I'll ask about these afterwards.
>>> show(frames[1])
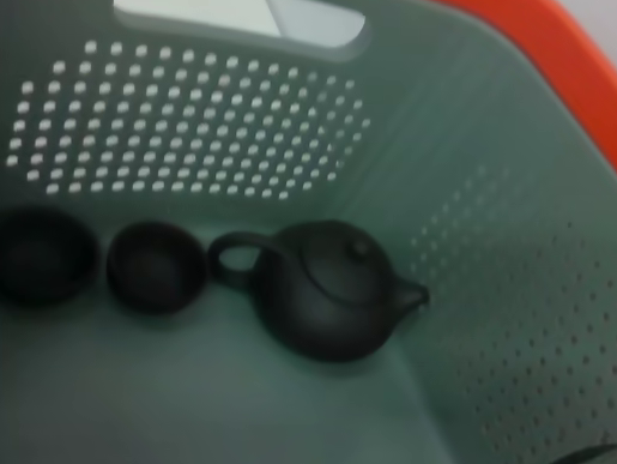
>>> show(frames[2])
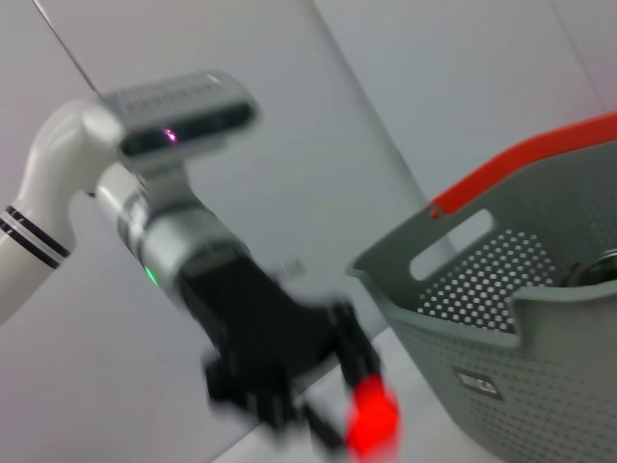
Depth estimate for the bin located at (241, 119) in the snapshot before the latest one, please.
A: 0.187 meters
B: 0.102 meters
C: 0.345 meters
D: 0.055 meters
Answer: C
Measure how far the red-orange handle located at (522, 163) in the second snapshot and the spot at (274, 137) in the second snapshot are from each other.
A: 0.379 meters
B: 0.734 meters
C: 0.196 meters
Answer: A
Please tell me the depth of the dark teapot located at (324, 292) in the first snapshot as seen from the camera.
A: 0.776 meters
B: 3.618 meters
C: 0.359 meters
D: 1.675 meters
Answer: C
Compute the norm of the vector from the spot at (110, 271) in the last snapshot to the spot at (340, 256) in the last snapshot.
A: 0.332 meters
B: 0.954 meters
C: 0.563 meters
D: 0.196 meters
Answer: A
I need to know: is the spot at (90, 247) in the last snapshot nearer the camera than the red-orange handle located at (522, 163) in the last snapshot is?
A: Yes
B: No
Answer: B
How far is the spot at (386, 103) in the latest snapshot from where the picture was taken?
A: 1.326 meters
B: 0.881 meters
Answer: B
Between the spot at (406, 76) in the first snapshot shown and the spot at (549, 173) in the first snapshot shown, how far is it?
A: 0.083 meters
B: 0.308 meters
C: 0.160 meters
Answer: A
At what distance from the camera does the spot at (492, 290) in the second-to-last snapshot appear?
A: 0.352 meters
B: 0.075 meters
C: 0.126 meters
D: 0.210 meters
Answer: A
